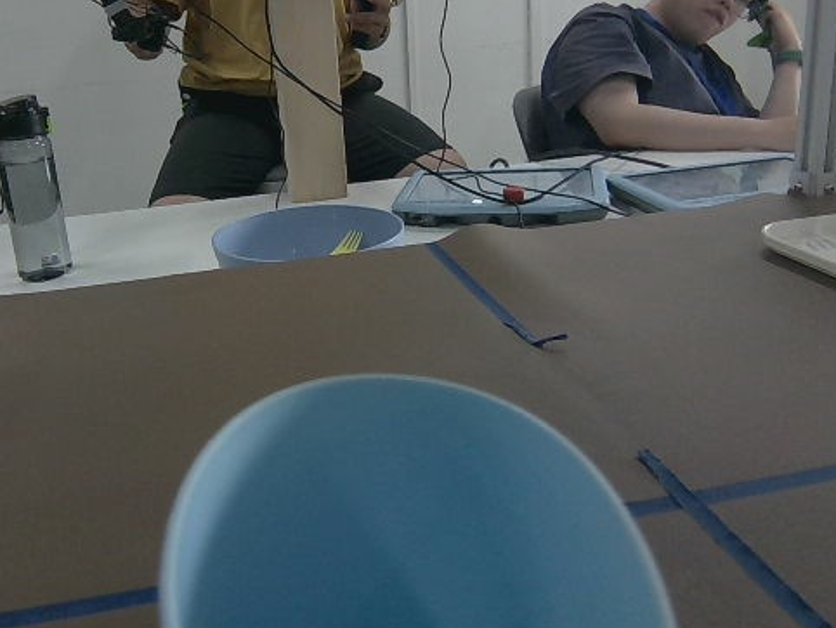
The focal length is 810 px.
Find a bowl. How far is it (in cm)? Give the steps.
Pixel: (290, 235)
Opposite edges: (212, 244), (399, 219)
Apparent size = sqrt((399 - 212)**2 + (244 - 219)**2) = 189 px
Physical size ~ 19.7 cm
Distance = focal length * physical size / apparent size = 810 * 19.7 / 189 = 84.4 cm
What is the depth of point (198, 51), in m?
1.749
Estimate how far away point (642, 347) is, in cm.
50.2
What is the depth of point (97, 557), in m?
0.352
